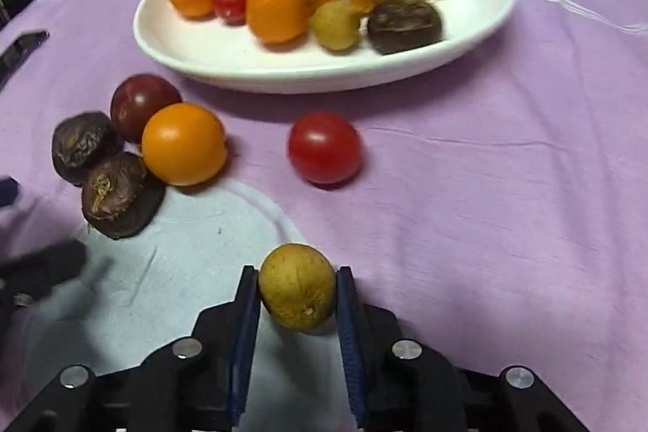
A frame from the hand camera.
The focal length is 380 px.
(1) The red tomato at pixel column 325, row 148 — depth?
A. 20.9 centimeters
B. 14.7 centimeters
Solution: B
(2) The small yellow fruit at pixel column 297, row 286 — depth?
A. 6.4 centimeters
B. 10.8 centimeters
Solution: B
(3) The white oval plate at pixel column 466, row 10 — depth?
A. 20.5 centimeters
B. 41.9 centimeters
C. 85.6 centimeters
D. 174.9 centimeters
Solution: A
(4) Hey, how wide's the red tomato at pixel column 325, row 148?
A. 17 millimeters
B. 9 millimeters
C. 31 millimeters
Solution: C
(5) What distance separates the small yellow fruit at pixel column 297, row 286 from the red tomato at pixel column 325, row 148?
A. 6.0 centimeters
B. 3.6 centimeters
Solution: A
